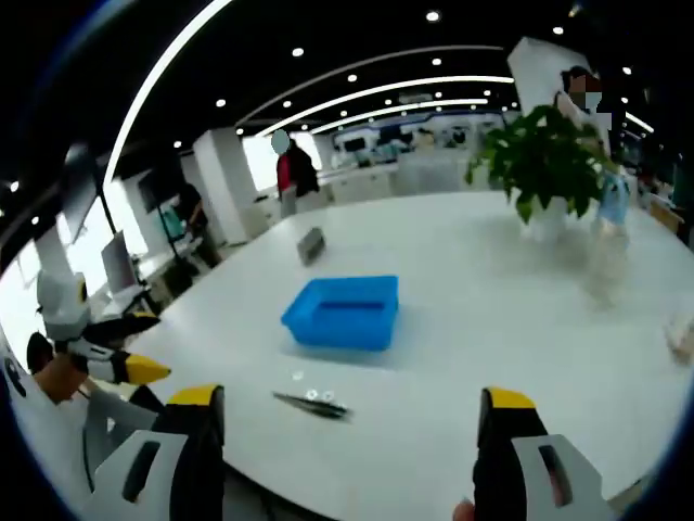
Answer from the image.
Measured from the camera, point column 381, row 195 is 262 centimetres away.
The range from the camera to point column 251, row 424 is 24 centimetres.
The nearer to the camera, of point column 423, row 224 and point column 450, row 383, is point column 450, row 383.
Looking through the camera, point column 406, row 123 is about 440 centimetres away.
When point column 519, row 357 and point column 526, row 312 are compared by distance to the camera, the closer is point column 519, row 357.
